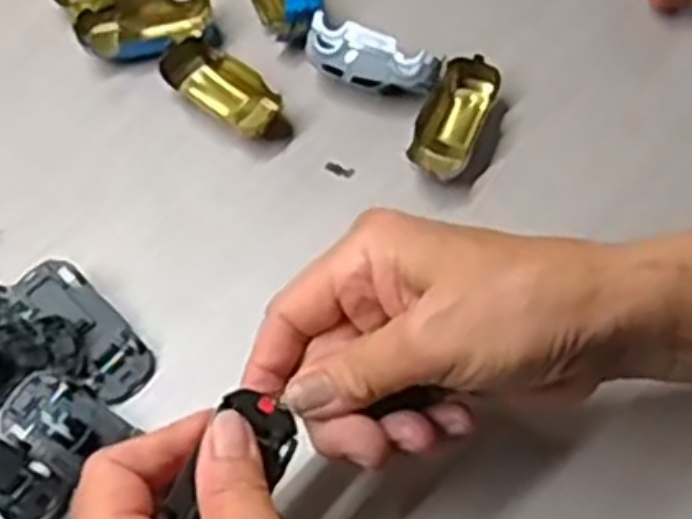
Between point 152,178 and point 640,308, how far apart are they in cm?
24.9

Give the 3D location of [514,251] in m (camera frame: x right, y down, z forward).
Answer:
(0.054, -0.003, 0.309)

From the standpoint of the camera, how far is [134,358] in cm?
41.2

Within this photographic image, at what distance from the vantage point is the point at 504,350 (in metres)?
0.299

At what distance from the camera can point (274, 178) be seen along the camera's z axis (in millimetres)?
455

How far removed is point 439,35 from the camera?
48.0 centimetres

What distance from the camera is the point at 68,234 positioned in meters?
0.450

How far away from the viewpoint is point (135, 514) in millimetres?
306

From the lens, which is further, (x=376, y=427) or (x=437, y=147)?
(x=437, y=147)

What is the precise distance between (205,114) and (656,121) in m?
0.216

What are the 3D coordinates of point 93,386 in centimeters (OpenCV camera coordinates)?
(-10.1, 5.1, 40.6)

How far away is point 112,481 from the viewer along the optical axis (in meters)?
0.310

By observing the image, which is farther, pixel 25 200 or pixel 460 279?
pixel 25 200

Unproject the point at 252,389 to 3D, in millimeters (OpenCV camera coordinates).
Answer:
(-31, 44, 338)

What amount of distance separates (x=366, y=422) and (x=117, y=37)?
0.259m

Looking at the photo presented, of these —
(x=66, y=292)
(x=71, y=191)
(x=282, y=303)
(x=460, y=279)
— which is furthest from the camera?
(x=71, y=191)

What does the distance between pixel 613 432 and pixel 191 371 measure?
173mm

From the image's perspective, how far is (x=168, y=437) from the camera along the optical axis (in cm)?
33.2

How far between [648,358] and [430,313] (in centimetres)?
7.7

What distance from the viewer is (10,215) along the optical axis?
0.458 metres

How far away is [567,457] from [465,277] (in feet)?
0.351

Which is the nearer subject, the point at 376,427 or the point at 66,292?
the point at 376,427

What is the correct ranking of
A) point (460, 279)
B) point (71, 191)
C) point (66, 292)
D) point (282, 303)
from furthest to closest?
point (71, 191) > point (66, 292) > point (282, 303) > point (460, 279)
